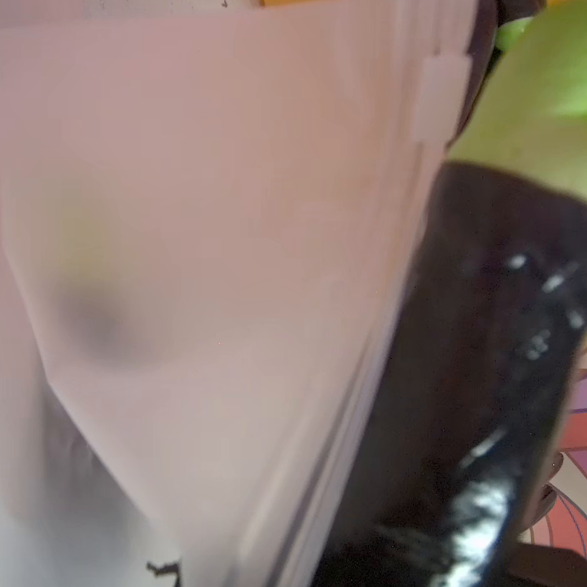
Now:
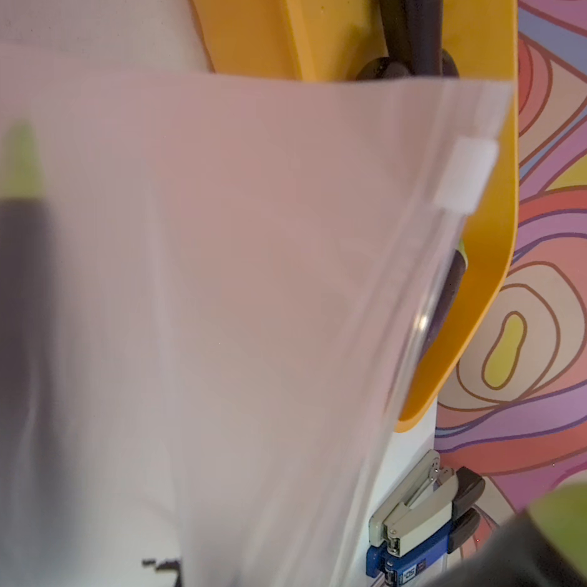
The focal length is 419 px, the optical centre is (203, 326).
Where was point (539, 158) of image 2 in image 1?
out of view
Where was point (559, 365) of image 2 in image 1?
out of view
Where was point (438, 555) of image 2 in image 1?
hidden
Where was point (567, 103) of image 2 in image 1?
out of view
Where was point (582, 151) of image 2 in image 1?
out of view
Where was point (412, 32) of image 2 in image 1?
out of view
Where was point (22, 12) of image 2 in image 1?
out of view
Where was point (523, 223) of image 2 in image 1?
out of view
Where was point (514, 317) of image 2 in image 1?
out of view
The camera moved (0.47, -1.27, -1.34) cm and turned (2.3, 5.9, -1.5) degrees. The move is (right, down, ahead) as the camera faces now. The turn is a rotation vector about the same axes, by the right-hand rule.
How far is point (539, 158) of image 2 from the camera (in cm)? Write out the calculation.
Same point in image 1: out of view, so can't triangulate
Estimated depth ≈ 44.2 cm
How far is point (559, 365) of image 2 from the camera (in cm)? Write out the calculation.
Same point in image 1: out of view, so can't triangulate
Estimated depth ≈ 46.4 cm
